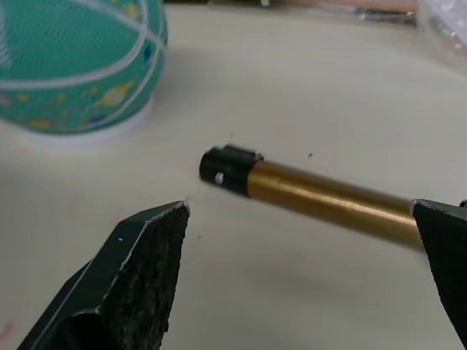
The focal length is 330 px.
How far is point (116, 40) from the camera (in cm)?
23.0
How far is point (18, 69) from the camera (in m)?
0.202
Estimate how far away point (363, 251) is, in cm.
21.1
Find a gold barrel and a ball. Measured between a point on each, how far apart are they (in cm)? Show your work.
Gold barrel: pixel (374, 213), depth ≈ 19.6 cm
Ball: pixel (82, 54), depth ≈ 21.7 cm
Offset in the image plane ≈ 21.4 cm
Depth offset = 21.7 − 19.6 = 2.1 cm
Total distance = √(offset in the image plane² + depth offset²) = √(21.4² + 2.1²) = 21.5 cm
